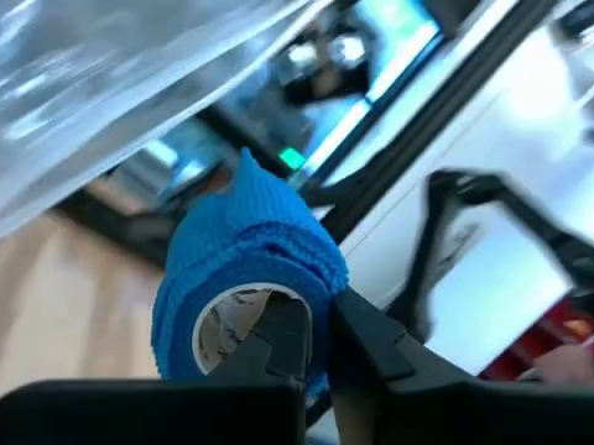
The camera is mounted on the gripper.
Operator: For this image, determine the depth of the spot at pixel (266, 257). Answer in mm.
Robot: 95 millimeters
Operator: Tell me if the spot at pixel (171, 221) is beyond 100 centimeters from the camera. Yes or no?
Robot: no
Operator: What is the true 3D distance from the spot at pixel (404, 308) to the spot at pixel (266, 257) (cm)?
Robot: 61.5 centimeters
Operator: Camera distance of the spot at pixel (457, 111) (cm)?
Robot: 51.2 centimeters
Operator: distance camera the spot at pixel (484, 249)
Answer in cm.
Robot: 298.0 centimeters
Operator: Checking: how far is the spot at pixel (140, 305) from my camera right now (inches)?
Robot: 15.4 inches
